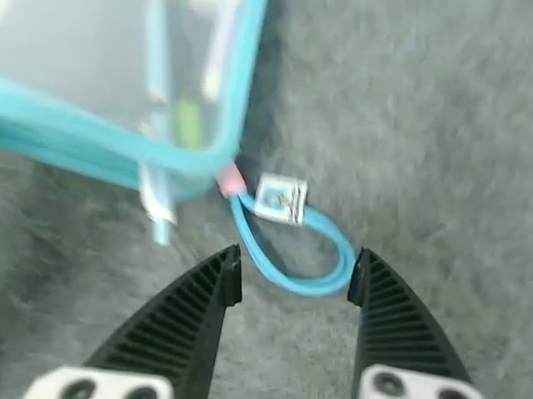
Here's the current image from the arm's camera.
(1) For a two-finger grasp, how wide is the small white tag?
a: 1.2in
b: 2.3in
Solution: a: 1.2in
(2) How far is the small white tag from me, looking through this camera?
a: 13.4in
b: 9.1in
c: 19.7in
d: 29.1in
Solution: b: 9.1in
